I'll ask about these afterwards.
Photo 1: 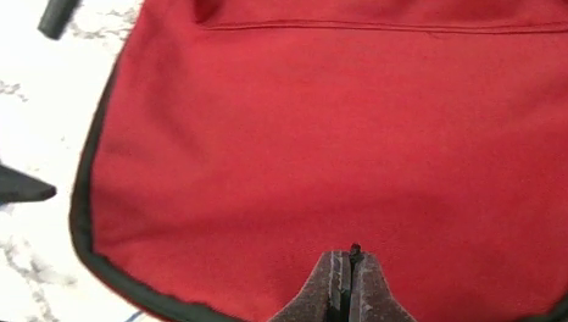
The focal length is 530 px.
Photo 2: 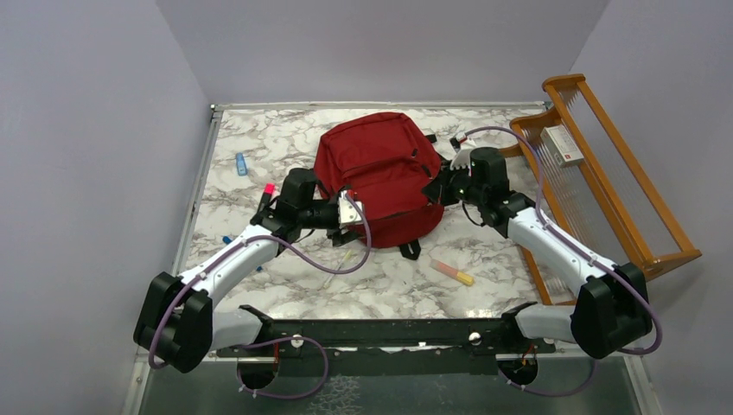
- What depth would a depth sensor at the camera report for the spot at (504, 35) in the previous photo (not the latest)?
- 23.2 cm
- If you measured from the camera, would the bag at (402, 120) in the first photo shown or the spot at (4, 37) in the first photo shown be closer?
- The bag at (402, 120) in the first photo shown
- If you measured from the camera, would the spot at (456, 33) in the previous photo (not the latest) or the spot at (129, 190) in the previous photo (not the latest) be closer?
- The spot at (456, 33) in the previous photo (not the latest)
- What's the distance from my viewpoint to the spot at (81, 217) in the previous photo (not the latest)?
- 29.6 cm
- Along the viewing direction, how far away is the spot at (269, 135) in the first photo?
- 27.9 cm
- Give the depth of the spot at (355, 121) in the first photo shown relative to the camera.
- 26.0 cm
